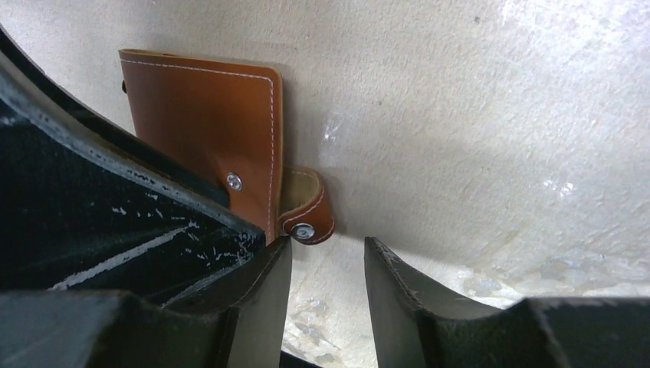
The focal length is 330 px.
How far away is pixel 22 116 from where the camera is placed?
0.068 meters

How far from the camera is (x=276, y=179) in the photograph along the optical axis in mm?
143

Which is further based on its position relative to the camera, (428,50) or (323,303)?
(323,303)

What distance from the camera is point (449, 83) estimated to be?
0.391ft

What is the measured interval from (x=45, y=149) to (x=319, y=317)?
156 millimetres

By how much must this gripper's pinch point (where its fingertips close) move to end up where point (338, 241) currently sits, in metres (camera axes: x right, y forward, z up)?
(0.005, 0.016, 0.000)

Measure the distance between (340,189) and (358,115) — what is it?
3.5 centimetres

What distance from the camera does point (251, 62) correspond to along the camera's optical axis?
0.138m

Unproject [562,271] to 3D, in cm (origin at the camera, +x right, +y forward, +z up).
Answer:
(9.6, 13.7, -3.4)

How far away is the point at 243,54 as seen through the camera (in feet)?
0.449

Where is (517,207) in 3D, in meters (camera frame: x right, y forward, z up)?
(0.074, 0.131, -0.007)

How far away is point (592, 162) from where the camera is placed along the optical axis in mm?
116

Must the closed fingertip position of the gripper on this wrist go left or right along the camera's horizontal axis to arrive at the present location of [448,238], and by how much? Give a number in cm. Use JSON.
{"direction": "right", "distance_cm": 5.3}

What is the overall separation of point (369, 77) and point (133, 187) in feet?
0.289

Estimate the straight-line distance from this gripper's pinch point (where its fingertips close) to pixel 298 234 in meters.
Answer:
0.015

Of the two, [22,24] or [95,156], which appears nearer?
[95,156]

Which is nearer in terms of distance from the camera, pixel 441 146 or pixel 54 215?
pixel 54 215

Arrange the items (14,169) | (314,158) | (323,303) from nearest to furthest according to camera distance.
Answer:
(14,169), (314,158), (323,303)

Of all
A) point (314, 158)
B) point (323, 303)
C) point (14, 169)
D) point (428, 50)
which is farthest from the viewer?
point (323, 303)

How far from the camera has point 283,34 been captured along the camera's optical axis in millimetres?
129

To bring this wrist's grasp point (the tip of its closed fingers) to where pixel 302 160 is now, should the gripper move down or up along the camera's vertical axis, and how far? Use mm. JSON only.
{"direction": "up", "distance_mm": 39}

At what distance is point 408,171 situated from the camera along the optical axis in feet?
0.452

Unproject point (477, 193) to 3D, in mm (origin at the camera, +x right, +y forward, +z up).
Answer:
(59, 133, -2)

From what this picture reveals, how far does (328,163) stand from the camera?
14.7 cm

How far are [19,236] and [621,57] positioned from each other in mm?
173

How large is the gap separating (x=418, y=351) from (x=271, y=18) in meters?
0.123

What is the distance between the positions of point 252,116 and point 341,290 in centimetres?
10.2
